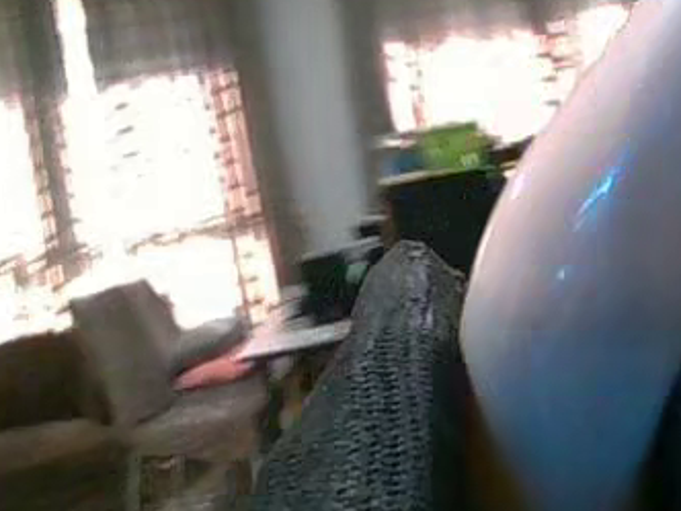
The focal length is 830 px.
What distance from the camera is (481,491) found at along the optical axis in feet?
0.238

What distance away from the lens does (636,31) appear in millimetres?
69

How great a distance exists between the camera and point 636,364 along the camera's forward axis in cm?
6.5

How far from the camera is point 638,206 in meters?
0.064

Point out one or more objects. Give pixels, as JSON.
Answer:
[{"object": "armchair", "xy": [148, 376]}]

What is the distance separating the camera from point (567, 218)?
6.6 centimetres

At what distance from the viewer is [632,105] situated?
6.5 cm

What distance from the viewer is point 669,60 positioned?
6.4cm

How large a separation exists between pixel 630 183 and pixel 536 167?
0.034ft

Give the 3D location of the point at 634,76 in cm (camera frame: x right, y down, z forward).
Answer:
(2.4, -1.5, 6.6)

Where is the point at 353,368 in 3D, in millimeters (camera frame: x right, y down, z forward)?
(1, 10, 71)

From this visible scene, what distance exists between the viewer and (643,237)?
64mm

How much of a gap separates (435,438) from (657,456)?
0.80 inches
